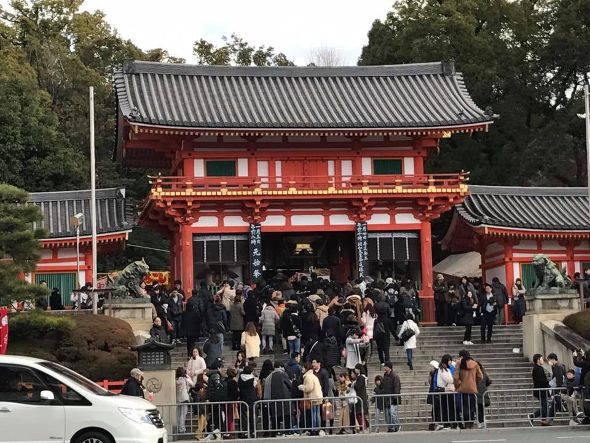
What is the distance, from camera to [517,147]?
5322 centimetres

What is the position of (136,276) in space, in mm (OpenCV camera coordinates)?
(-4378, 1522, 29516)

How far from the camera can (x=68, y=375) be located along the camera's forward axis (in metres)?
17.1

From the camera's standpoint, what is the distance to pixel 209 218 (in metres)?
38.4

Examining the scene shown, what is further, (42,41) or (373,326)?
(42,41)

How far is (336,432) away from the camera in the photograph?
2247cm

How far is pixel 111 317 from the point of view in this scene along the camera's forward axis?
91.2 feet

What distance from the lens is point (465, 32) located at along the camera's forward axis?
5453 centimetres

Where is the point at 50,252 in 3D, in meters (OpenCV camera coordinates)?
(-8.77, 1.11, 38.22)

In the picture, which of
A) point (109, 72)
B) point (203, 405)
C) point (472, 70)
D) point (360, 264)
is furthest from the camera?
point (109, 72)

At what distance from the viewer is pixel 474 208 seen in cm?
4069

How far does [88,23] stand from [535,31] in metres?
27.3

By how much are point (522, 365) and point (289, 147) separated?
14015 millimetres

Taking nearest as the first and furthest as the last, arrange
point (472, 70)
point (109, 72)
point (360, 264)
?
point (360, 264), point (472, 70), point (109, 72)

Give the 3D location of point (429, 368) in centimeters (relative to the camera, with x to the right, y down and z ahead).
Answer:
(363, 395, 2873)

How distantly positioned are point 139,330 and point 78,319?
1.81 m

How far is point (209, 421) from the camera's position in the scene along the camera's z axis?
22047 mm

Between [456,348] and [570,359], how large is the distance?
380cm

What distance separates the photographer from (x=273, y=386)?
22047 millimetres

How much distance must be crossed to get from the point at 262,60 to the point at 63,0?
13.5 m

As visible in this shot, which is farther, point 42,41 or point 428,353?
point 42,41

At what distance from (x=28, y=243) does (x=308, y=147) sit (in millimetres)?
15610

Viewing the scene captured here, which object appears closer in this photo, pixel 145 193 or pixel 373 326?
pixel 373 326
